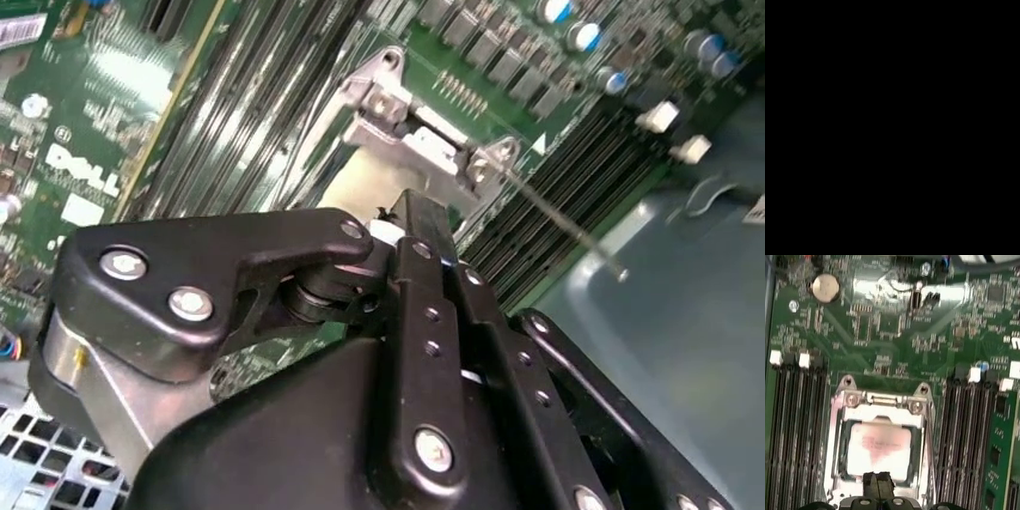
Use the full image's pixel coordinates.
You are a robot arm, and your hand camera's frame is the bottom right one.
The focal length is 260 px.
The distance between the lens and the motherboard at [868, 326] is 0.191 m.
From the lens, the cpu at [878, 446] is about 0.186 m away.
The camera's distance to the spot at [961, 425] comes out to 0.194 m.
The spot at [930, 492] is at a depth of 0.196 m.
